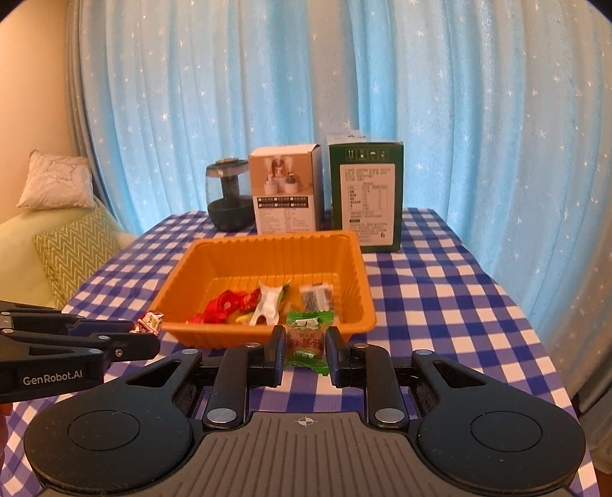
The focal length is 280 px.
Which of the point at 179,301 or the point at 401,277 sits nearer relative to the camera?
the point at 179,301

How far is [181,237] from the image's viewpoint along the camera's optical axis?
0.670m

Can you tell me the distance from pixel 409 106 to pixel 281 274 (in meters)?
0.543

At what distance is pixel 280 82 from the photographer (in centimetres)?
76.0

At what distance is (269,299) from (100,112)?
1.420 meters

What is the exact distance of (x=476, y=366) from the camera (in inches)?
11.19

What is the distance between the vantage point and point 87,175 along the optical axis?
1.131 meters

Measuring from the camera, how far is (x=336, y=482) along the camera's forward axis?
3.9 cm

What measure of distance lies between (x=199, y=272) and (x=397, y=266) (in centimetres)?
33.8

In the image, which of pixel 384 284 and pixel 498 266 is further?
pixel 498 266

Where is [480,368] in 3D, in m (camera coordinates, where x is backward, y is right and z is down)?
(-0.279, 0.210, 0.124)

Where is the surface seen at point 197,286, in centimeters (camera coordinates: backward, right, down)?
(-43.8, -17.2, 3.5)

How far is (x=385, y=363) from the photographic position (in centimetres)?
8.2

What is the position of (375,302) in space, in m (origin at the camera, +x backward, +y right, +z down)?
(-0.410, 0.103, 0.056)

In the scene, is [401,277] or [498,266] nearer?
[401,277]

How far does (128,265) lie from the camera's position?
55.7cm

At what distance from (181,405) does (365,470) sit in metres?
0.050

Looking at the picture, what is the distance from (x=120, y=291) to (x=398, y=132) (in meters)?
0.753

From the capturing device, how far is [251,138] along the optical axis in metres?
0.848

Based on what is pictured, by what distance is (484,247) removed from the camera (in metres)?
0.753

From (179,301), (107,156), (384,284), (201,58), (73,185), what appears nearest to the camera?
(179,301)

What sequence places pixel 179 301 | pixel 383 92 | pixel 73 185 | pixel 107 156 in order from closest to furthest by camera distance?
1. pixel 179 301
2. pixel 383 92
3. pixel 73 185
4. pixel 107 156

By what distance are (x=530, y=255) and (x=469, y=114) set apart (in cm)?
45.4
